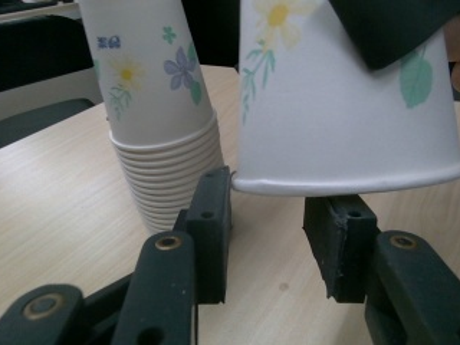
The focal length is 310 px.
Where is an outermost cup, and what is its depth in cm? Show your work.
Location: (350, 127)
Endpoints: (240, 98), (452, 98)
Size in pixels = 452 - 240 = 212 px
Physical size: about 5.7 cm
Distance from the camera = focal length * physical size / size in pixels = 310 * 5.7 / 212 = 8.3 cm
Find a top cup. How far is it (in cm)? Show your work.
Location: (158, 108)
Endpoints: (99, 78), (195, 53)
Size in pixels = sqrt((195 - 99)^2 + (78 - 53)^2) = 99 px
Physical size: about 5.6 cm
Distance from the camera = focal length * physical size / size in pixels = 310 * 5.6 / 99 = 17.5 cm
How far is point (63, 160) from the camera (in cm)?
39.5
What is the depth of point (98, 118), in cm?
49.2
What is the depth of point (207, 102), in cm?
20.2
